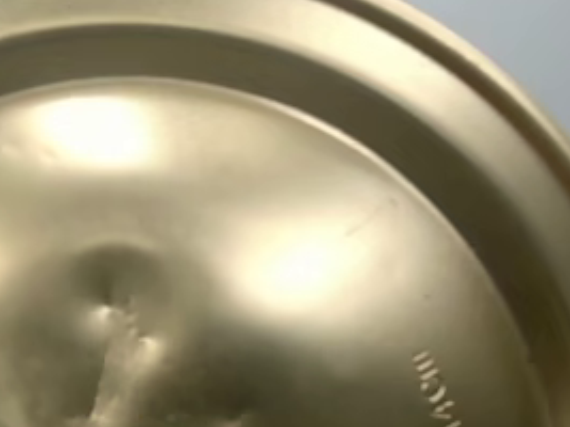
Looking through the camera, the gold lid near (124,314) is about 16cm away.
The distance from the camera to pixel (163,11) comes out to 16cm.
Pixel (150,329) lies at roughly 16cm from the camera.
Straight-line distance, pixel (314,255) to the gold lid near (124,314): 4cm.
